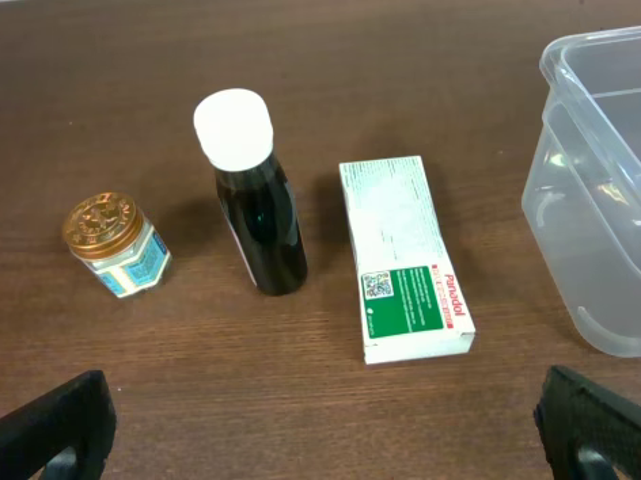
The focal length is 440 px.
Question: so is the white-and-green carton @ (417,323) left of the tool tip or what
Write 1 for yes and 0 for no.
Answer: 0

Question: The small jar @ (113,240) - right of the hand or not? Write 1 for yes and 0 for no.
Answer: 0

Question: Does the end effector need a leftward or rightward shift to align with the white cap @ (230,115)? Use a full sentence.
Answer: The white cap @ (230,115) lies to the gripper's left.

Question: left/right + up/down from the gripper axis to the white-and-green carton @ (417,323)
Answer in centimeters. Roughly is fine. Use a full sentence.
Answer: To line the gripper up with the white-and-green carton @ (417,323) in its own frame, it should move 4 cm to the right and 5 cm down.

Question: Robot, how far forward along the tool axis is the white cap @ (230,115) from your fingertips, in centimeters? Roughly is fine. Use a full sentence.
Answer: Along where the gripper points, the separation between its tips and the white cap @ (230,115) is 11 cm.

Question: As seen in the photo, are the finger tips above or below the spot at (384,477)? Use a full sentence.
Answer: The finger tips appear above the spot at (384,477) in the photo.

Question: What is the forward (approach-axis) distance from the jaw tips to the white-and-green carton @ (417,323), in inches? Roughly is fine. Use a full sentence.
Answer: To be level with the white-and-green carton @ (417,323), the gripper must still advance 4 in.

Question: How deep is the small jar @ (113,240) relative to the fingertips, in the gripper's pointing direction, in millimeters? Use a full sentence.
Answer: The small jar @ (113,240) lies ahead of the gripper tips, along the gripper axis, by 128 mm.

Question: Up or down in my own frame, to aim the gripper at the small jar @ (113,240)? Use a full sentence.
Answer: In the end effector's frame, pointing straight at the small jar @ (113,240) requires the gripper to move down.

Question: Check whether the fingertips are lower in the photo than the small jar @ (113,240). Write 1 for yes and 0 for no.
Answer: 1.

